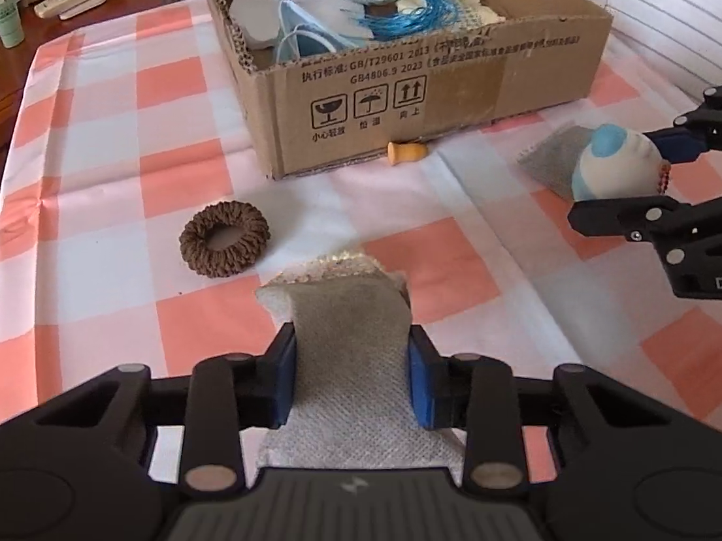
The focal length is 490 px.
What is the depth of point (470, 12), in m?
0.38
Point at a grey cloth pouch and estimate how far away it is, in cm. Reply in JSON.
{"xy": [549, 162], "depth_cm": 28.3}
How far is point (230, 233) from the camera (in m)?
0.25
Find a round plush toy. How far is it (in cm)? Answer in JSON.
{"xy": [619, 162], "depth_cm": 19.1}
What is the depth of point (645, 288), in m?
0.23
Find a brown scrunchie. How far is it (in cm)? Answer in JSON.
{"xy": [234, 260], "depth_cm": 23.4}
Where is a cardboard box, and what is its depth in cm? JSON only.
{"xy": [328, 109], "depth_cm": 25.5}
